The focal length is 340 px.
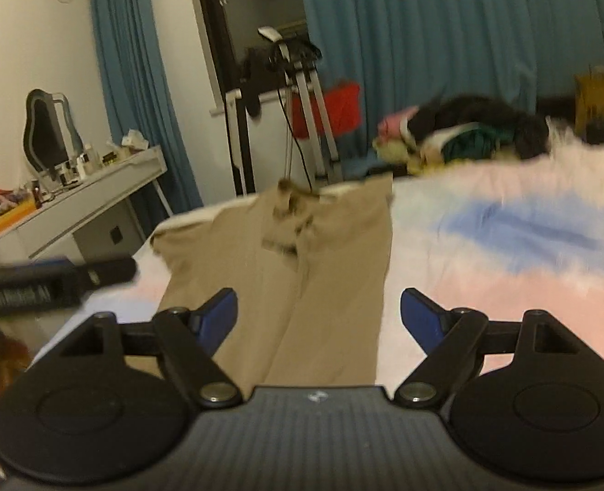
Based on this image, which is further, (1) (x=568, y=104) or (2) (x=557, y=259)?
(1) (x=568, y=104)

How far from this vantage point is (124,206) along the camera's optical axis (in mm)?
2181

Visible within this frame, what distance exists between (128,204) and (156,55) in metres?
1.04

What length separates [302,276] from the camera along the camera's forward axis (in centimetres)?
48.1

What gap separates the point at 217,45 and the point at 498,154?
177.8cm

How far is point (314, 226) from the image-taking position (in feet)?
1.96

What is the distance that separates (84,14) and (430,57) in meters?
2.33

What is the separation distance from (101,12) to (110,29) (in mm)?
167

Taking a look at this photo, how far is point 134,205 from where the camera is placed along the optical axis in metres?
2.22

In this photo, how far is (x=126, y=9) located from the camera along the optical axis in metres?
1.62

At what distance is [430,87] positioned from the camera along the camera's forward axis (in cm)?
154.2

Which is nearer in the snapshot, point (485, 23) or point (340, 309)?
point (340, 309)

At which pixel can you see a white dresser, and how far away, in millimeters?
(84, 204), 1314 millimeters

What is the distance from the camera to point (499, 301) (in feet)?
1.22

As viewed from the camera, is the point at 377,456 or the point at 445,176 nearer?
the point at 377,456

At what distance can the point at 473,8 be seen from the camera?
1263mm

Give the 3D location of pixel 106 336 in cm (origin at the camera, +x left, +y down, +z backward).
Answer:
(4.9, 2.4, -7.4)

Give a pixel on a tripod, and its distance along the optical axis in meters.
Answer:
(309,111), 1.197 meters

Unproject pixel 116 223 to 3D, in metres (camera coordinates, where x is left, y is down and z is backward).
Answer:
(1.278, -0.125, -2.088)
